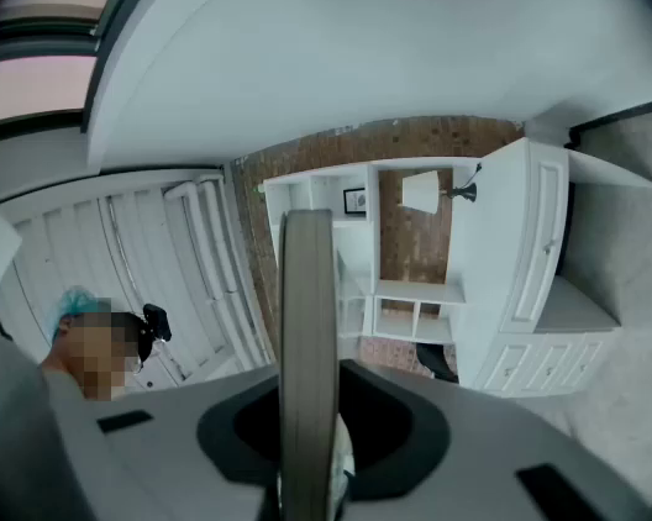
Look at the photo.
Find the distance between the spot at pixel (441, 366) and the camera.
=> around 819 millimeters
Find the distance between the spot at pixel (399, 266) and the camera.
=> around 1199 millimeters
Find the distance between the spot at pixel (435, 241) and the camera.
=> around 1060 millimeters
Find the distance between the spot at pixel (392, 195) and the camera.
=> around 1081 millimeters
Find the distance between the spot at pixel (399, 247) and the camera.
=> around 1163 millimeters
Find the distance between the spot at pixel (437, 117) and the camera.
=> around 817 millimeters
